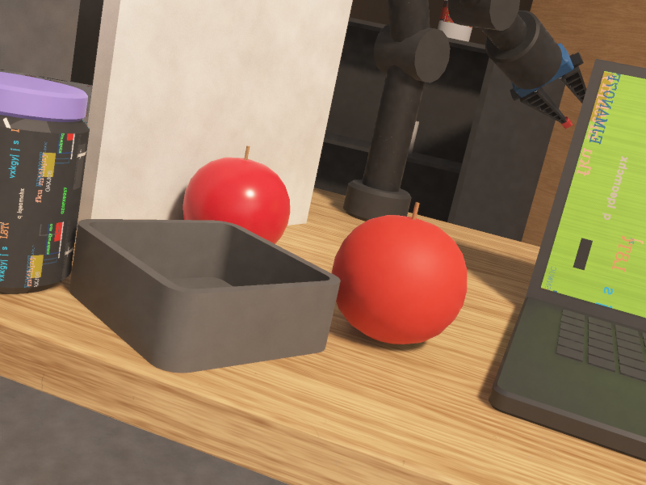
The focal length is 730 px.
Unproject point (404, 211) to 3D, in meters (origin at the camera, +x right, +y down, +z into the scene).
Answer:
(0.089, -0.034, 0.792)

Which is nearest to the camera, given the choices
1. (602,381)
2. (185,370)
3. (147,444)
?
(185,370)

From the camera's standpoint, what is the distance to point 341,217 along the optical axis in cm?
77.5

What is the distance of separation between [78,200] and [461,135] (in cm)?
177.5

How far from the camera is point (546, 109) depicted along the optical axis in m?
1.009

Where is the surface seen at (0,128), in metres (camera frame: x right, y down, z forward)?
(-0.160, -0.056, 0.362)

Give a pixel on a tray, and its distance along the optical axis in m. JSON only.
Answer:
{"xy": [201, 315], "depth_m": 0.341}

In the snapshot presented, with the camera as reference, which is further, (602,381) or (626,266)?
(626,266)

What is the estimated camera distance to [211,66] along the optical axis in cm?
54.2

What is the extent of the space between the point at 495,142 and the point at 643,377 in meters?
1.204

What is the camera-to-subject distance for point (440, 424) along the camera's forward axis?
0.350 meters

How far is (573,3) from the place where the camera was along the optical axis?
383.3 centimetres

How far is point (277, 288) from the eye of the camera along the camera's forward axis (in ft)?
1.208

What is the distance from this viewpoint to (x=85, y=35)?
9.280ft

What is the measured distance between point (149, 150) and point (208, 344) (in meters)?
0.213

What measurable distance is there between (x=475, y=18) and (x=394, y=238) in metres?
0.487

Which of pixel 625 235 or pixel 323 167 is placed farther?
pixel 323 167

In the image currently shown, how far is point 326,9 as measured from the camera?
25.07 inches
